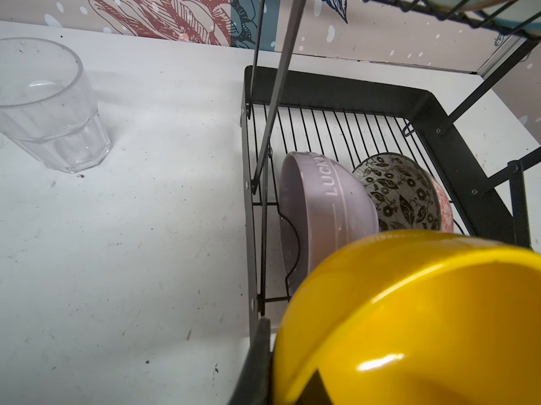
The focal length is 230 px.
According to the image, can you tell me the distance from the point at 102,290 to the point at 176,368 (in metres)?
0.09

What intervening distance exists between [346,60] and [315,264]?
18.76 inches

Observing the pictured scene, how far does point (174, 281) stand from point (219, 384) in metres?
0.09

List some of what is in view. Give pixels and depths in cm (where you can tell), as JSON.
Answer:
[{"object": "clear glass", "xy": [34, 105]}, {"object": "yellow bowl", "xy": [446, 316]}, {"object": "lilac bowl", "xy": [329, 203], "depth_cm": 14.1}]

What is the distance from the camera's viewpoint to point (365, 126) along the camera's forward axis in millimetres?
368

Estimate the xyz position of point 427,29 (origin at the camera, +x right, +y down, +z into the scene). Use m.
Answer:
(0.340, -0.351, 0.475)

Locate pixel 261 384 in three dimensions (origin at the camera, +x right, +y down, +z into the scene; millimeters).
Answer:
(-2, 46, 62)

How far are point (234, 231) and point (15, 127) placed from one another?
0.20 meters

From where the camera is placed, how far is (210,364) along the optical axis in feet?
0.64

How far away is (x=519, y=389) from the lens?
88 mm

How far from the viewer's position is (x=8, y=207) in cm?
22.3

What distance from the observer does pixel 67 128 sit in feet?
0.67

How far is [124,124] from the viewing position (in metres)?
0.29

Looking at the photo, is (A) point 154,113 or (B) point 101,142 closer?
(B) point 101,142

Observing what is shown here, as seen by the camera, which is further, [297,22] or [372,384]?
[372,384]

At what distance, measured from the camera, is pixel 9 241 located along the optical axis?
8.25 inches

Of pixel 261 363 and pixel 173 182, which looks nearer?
pixel 261 363

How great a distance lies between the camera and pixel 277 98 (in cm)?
12.8
